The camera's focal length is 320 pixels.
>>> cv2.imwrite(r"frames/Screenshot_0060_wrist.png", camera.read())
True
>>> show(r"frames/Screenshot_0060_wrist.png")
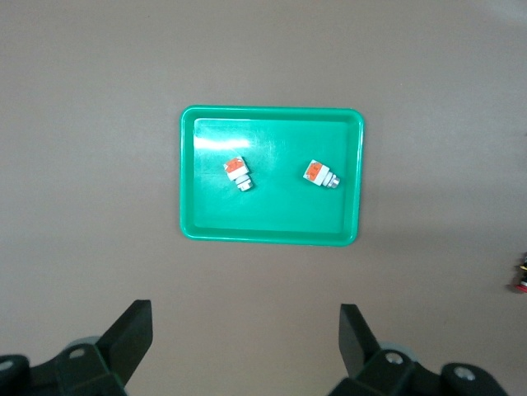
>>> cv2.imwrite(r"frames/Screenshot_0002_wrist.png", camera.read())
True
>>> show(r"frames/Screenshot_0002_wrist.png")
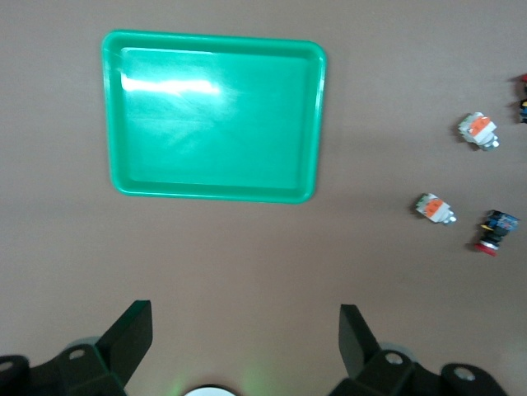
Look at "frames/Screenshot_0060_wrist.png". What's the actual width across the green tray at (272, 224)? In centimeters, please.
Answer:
approx. 34.0cm
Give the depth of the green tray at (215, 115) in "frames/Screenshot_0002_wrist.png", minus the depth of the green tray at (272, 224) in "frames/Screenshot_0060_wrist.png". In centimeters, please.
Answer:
-10.6cm
